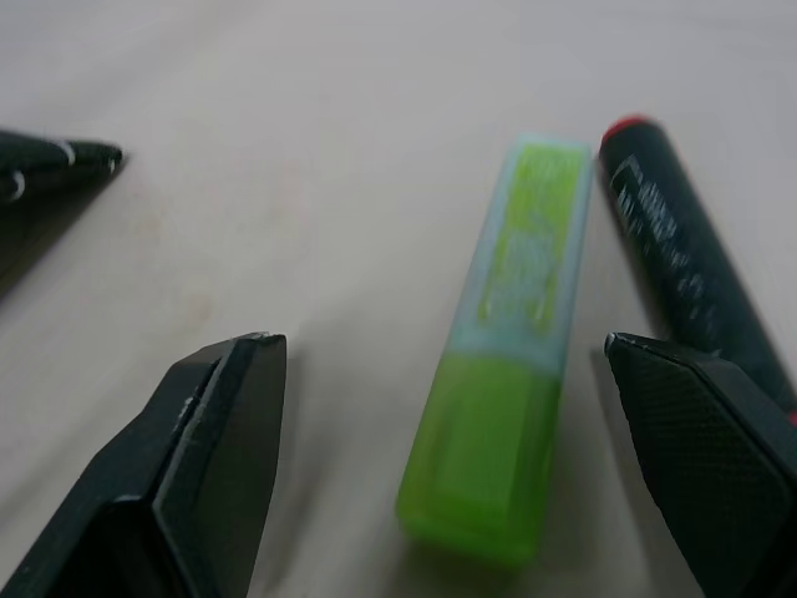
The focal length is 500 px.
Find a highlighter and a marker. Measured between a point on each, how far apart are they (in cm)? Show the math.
Highlighter: pixel (504, 375), depth ≈ 8.7 cm
Marker: pixel (678, 251), depth ≈ 10.8 cm
Gap across the image ≈ 4.9 cm
Depth gap = 10.8 - 8.7 = 2.1 cm
Total distance = √(gap across the image² + depth gap²) = √(4.9² + 2.1²) = 5.3 cm
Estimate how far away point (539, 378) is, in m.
0.088
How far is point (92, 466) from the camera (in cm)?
5.8
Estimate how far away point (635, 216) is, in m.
0.119
